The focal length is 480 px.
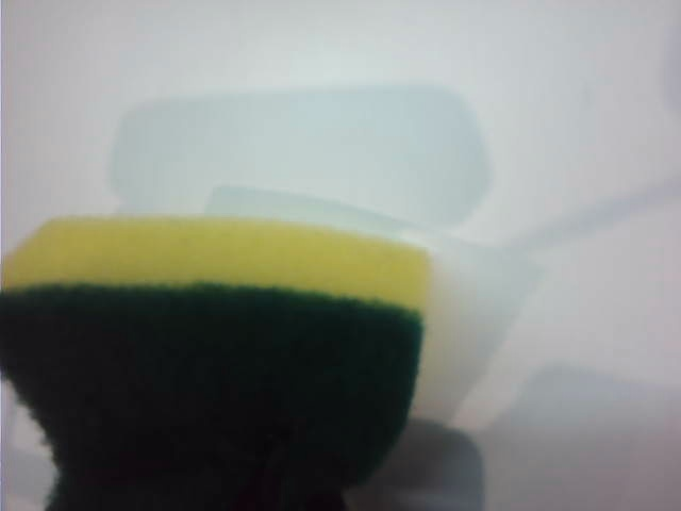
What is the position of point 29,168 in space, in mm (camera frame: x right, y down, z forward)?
(-83, -22, 127)

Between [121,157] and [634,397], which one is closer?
[634,397]

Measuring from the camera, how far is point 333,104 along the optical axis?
0.317ft

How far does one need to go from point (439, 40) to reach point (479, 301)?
1.90 inches

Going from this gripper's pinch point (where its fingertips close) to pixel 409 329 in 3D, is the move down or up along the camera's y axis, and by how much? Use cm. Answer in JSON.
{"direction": "up", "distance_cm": 2.2}

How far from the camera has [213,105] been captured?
0.348 feet

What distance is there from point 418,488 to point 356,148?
68 millimetres

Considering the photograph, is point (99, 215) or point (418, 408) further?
point (99, 215)

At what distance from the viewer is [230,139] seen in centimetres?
10.5

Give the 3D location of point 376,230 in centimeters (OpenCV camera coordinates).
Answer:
(0.6, -0.5, 9.5)

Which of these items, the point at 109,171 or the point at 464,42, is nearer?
the point at 464,42

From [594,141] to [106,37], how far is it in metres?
0.109

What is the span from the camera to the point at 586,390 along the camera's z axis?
8.4cm

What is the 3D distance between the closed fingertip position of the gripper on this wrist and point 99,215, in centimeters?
7.4

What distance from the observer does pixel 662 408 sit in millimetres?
80

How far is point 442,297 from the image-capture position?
0.302 ft

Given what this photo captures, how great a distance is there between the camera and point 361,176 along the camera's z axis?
0.096m

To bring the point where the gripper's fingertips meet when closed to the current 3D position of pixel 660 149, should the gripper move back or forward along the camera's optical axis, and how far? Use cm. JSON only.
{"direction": "back", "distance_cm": 1.8}

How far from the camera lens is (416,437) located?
0.095 m

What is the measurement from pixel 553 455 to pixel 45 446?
129mm

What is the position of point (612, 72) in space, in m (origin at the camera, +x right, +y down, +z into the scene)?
(0.043, -0.030, 0.080)

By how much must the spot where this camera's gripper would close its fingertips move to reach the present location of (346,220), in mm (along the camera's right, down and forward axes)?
(9, -44, 2)

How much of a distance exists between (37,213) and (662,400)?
145mm

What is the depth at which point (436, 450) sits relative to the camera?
3.72 inches

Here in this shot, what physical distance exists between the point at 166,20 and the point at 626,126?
96 mm
